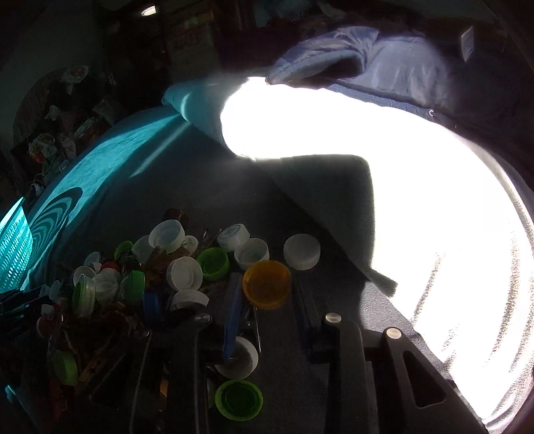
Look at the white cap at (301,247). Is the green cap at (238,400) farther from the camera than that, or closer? closer
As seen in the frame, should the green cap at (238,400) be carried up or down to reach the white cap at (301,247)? up
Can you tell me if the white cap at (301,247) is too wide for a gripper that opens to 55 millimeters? no
